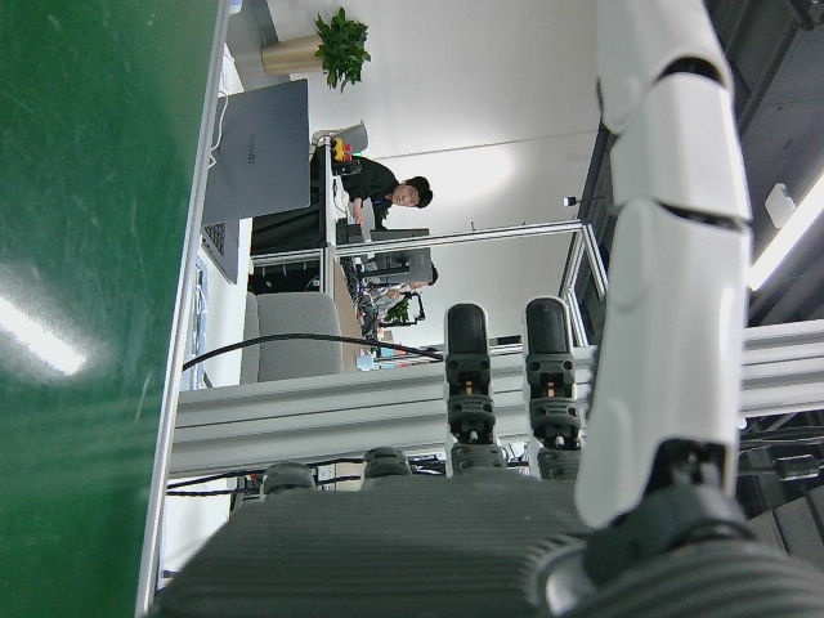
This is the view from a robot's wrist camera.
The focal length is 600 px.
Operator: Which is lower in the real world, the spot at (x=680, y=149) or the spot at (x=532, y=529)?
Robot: The spot at (x=532, y=529) is lower.
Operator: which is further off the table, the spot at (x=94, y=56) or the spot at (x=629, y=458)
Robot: The spot at (x=629, y=458) is higher.
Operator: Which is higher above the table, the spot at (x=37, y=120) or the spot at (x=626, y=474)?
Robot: The spot at (x=626, y=474) is higher.
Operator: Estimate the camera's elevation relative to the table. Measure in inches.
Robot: The camera is at 5.1 in.
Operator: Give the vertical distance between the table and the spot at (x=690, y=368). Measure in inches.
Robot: It's 6.3 in up.
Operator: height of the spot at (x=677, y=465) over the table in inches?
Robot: Its height is 6.2 in.
